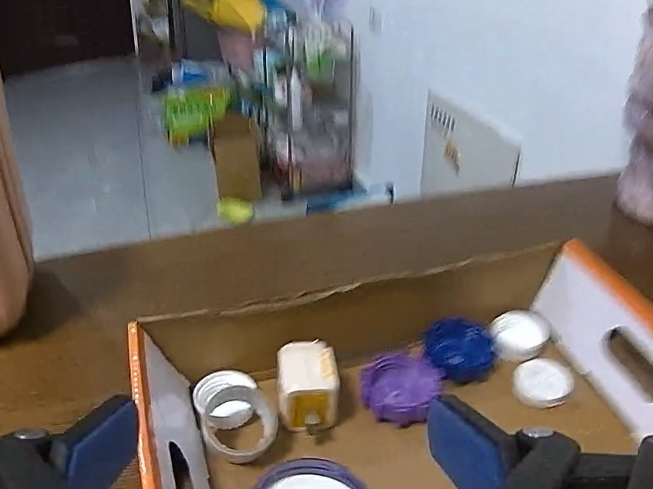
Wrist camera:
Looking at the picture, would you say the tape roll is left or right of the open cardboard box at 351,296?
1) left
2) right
1
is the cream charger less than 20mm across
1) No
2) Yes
1
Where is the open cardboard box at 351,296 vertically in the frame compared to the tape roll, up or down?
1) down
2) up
2
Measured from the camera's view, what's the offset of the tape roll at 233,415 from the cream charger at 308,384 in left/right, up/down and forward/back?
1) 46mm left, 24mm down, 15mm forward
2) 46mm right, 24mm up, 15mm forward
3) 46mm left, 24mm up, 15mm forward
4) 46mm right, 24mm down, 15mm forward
1
